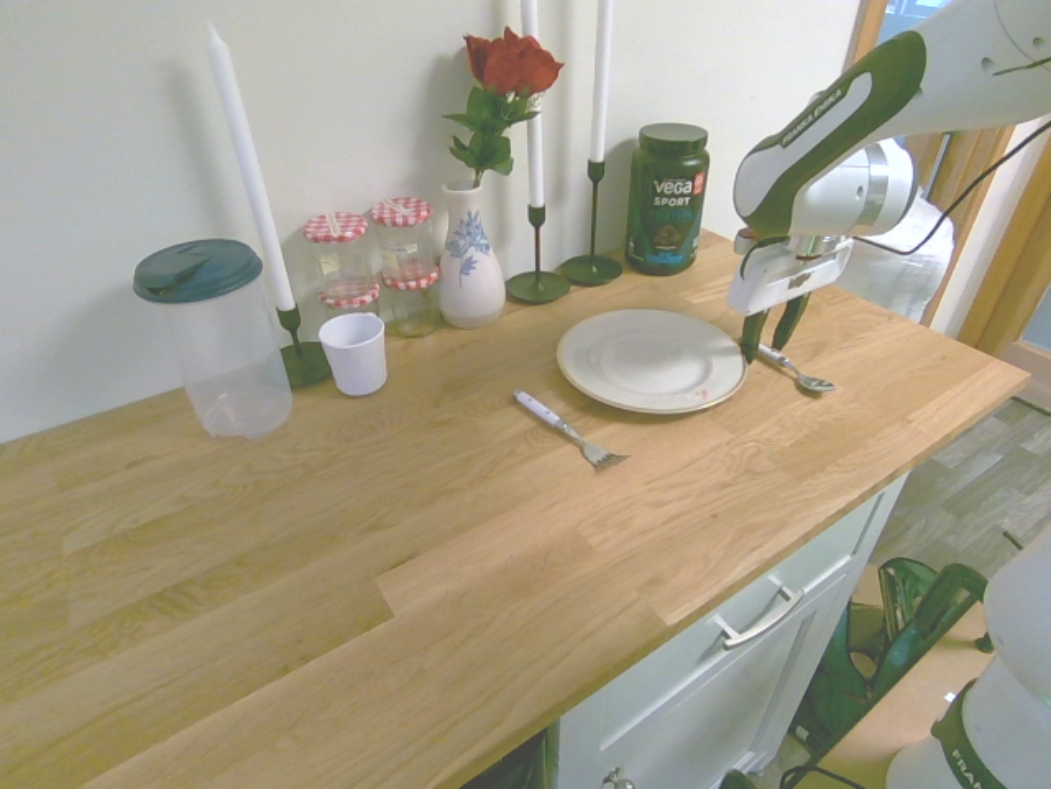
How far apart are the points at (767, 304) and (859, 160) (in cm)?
21.7
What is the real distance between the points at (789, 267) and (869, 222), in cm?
14.9
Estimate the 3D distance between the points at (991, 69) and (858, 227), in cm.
22.8
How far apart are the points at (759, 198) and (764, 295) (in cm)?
18.3
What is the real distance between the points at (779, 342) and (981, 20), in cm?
52.5
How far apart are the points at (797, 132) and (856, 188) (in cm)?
9.8
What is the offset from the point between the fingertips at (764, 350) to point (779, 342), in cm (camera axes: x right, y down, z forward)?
2.5, -1.3, 1.1
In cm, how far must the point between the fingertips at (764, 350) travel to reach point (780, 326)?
4.2
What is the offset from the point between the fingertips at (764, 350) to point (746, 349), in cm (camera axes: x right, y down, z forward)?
-3.5, 0.0, -2.8
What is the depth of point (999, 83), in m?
0.44
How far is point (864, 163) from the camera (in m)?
0.63
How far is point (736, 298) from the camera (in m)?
0.79
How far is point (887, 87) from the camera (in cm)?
48.6
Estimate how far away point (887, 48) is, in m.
0.49
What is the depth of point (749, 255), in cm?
76.1
